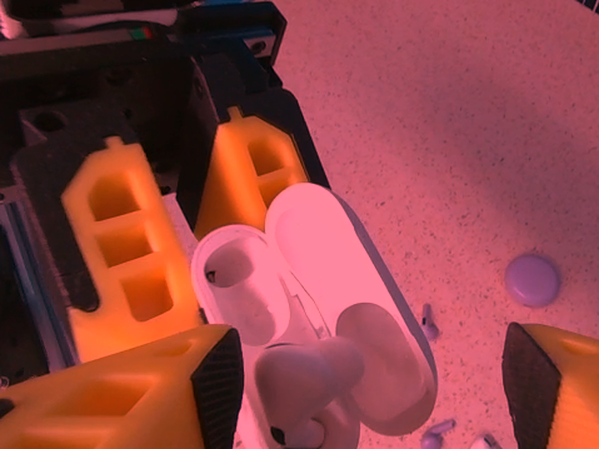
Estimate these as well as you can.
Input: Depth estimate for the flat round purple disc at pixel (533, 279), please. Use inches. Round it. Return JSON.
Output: {"estimate_in": 18}
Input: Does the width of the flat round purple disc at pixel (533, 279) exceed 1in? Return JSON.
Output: {"estimate": true}
